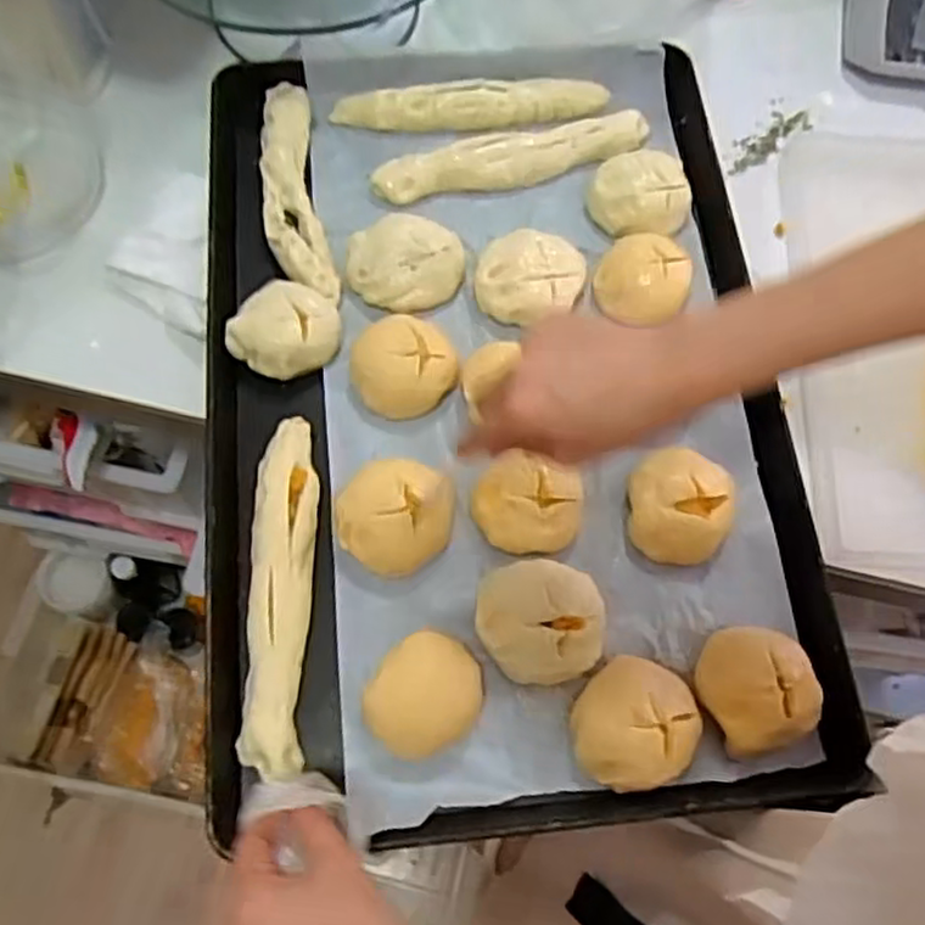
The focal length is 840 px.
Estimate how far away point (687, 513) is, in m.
0.545
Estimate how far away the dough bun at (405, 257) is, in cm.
62.3
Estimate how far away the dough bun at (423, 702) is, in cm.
51.8
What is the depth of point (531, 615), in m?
0.520
